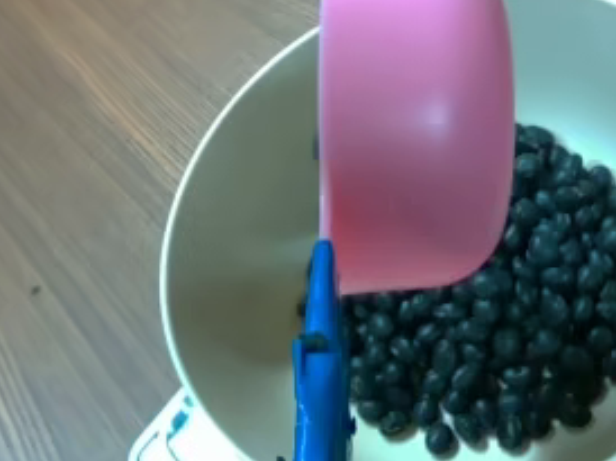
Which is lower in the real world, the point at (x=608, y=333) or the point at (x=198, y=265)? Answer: the point at (x=608, y=333)
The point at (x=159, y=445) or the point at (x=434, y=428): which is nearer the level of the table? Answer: the point at (x=159, y=445)
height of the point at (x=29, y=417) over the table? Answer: ~0 millimetres
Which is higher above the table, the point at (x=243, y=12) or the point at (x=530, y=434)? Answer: the point at (x=530, y=434)
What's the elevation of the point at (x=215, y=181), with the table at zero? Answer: ~94 millimetres
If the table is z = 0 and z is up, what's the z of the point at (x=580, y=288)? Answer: ~50 millimetres
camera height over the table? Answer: ~274 millimetres
